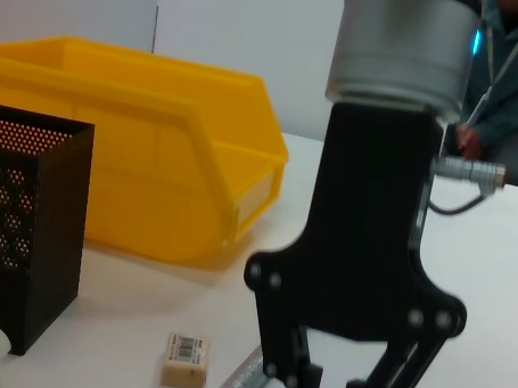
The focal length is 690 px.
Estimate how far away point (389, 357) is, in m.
0.263
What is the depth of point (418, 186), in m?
0.247
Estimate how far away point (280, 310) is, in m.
0.266
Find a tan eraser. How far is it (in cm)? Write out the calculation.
Location: (187, 352)
Endpoints: (165, 358), (207, 365)
Span in pixels = √((207 - 165)² + (365 - 358)²) = 43 px
Real span ≈ 2.2 cm
Distance = focal length × real span / span in pixels = 690 × 2.2 / 43 = 35.3 cm
